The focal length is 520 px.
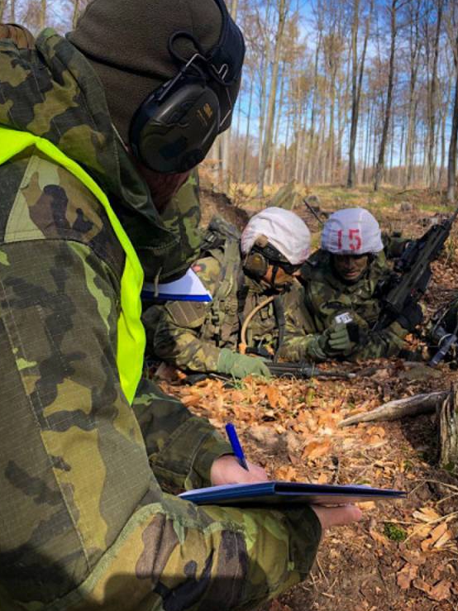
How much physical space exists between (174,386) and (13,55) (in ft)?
12.2

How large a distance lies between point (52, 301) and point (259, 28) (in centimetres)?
2736

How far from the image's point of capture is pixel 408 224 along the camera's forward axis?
10723mm

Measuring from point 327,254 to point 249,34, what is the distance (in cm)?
2194

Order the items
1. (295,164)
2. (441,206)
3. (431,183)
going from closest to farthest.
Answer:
(441,206) → (431,183) → (295,164)

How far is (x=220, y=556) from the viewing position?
0.94 metres

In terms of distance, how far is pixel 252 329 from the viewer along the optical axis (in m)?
5.40

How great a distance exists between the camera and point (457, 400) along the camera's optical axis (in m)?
2.24

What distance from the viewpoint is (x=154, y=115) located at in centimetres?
111

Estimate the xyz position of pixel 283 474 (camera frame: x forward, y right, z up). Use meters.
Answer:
(2.55, 0.27, -0.82)

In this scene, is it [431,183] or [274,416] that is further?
[431,183]

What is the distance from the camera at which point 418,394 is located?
2992 millimetres

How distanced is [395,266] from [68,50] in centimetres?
535

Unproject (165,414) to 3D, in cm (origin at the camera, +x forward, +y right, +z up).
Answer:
(158, -19, -33)

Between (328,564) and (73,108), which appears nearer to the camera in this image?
(73,108)

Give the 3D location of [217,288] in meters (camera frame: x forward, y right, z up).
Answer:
(4.95, -0.10, 0.16)

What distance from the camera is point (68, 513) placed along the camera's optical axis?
763 millimetres

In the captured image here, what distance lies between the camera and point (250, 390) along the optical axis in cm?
407

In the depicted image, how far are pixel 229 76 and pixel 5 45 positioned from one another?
52cm

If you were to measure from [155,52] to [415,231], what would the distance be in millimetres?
9692

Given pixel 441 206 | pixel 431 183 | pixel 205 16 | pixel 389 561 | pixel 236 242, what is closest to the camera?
pixel 205 16

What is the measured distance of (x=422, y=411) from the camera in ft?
9.25

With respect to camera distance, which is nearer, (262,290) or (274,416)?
(274,416)
